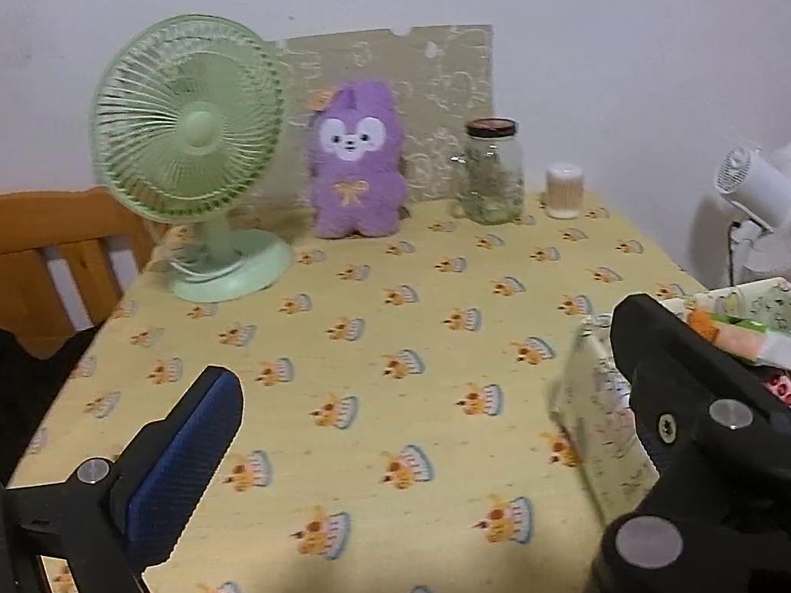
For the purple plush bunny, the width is 128 millimeters.
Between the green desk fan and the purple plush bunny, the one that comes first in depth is the green desk fan.
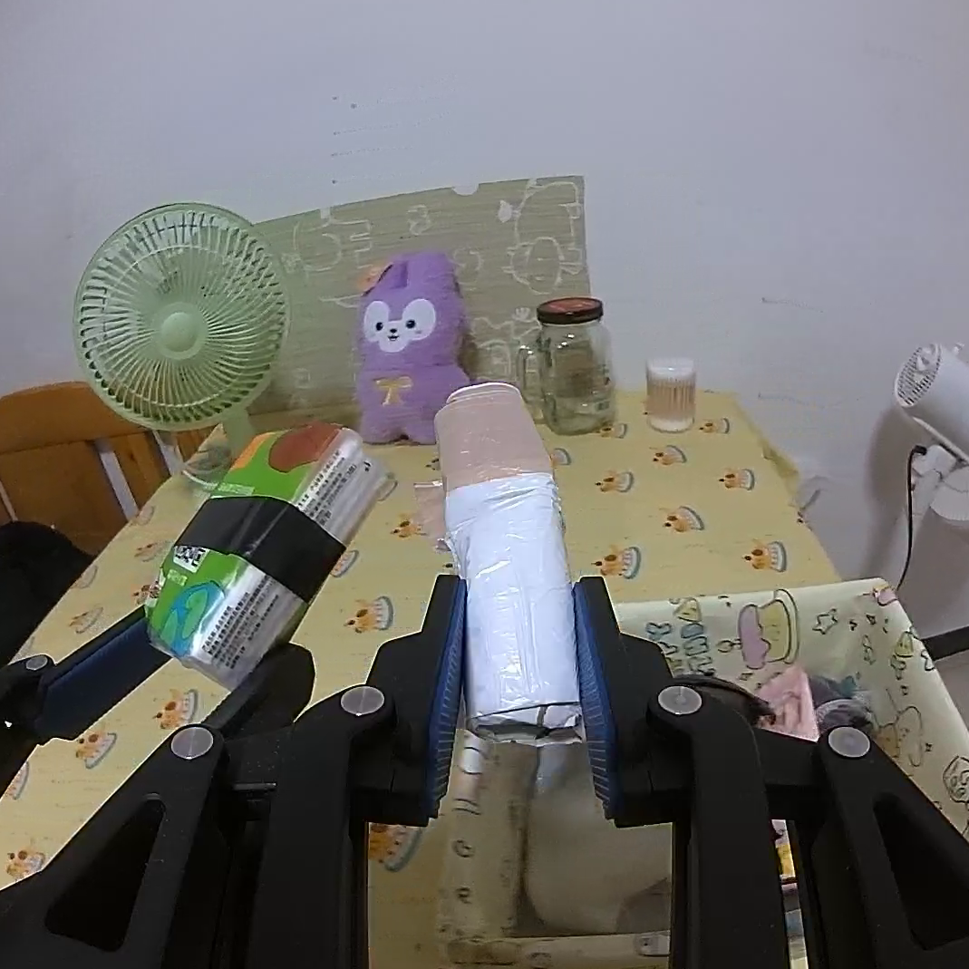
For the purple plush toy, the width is 120 millimeters.
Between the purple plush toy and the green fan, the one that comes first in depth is the green fan.
